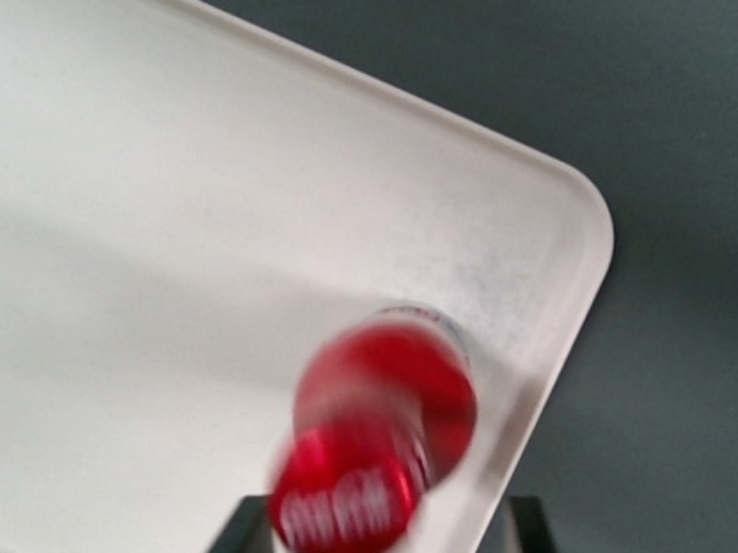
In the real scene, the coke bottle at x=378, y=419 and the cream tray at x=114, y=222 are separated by 20.7 centimetres, point to point.
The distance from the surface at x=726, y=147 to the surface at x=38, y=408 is 32.4 centimetres.
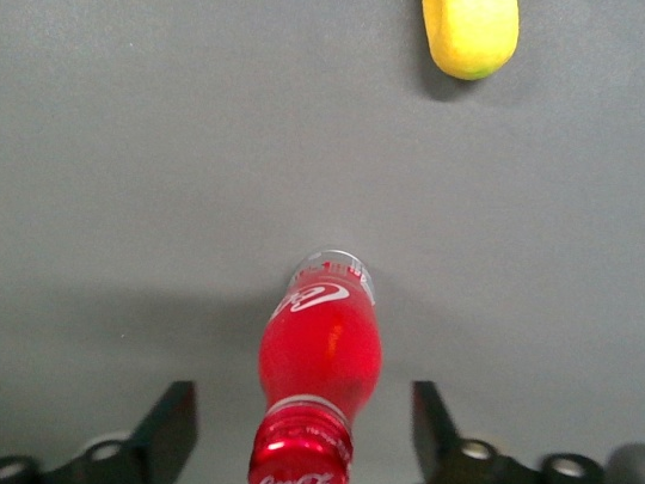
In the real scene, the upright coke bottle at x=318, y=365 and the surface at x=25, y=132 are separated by 25.9 centimetres, point to point.
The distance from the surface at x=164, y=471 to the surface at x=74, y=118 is 24.6 centimetres.
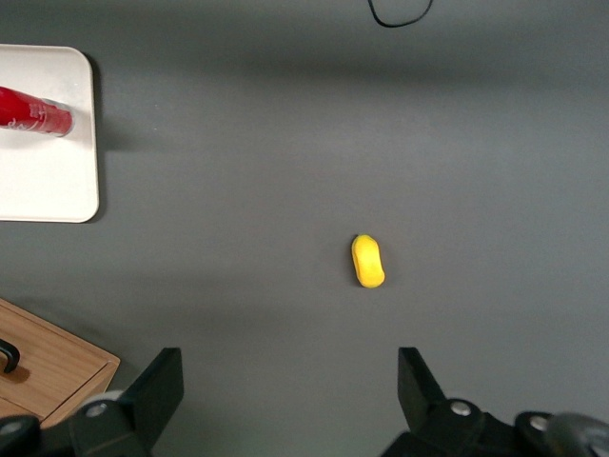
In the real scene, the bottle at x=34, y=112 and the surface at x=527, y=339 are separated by 85.4 centimetres, point to point.
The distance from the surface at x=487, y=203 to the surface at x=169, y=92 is 54.4 centimetres.
